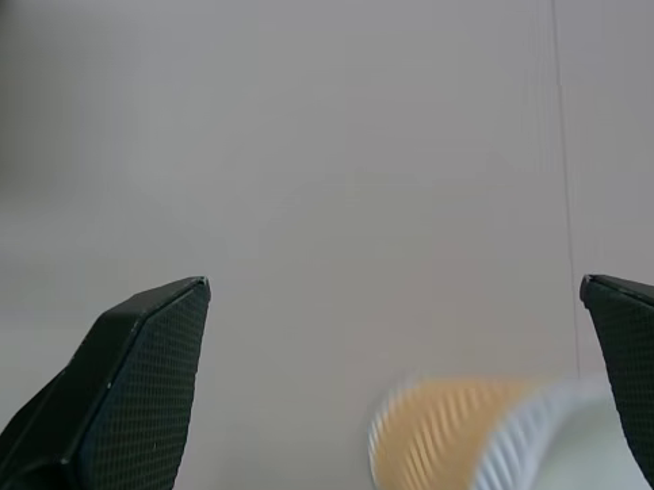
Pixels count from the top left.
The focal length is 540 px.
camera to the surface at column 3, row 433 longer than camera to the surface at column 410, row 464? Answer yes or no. No
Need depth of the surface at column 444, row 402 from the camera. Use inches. 7.6 in
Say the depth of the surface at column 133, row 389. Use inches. 2.7 in
